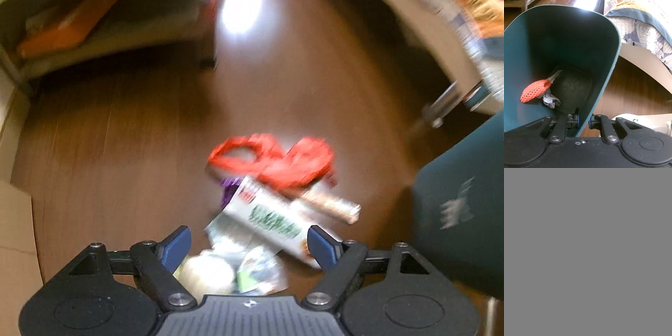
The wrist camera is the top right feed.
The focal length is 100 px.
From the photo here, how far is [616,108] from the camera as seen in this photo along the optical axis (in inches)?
21.45

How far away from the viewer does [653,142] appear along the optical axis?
45 millimetres

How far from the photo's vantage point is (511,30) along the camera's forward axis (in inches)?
5.14

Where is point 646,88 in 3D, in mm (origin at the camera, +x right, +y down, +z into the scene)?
(504, 29, 726)

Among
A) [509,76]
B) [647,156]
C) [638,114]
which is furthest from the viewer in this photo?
[638,114]

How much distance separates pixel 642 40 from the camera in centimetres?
26.1

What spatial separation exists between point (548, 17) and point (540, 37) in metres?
0.071

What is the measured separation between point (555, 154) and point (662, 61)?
463 millimetres

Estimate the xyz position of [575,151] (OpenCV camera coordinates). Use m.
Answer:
(-0.007, 0.038, 0.044)

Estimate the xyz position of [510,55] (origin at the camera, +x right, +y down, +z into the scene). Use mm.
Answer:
(-175, -70, 160)

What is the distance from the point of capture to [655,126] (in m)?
0.341

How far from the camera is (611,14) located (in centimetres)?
26.1

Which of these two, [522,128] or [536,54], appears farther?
[536,54]

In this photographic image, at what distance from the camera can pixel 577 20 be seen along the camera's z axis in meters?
0.134

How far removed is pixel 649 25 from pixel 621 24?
9.3cm

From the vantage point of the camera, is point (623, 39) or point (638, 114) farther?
point (638, 114)

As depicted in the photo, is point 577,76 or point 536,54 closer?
point 536,54

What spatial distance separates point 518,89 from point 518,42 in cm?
12.8

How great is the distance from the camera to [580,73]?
342mm

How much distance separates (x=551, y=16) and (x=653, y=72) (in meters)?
0.560

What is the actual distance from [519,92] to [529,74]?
6.0cm

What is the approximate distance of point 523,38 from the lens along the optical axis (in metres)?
0.167

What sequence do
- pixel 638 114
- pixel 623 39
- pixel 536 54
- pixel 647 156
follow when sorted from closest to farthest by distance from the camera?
pixel 647 156, pixel 536 54, pixel 623 39, pixel 638 114
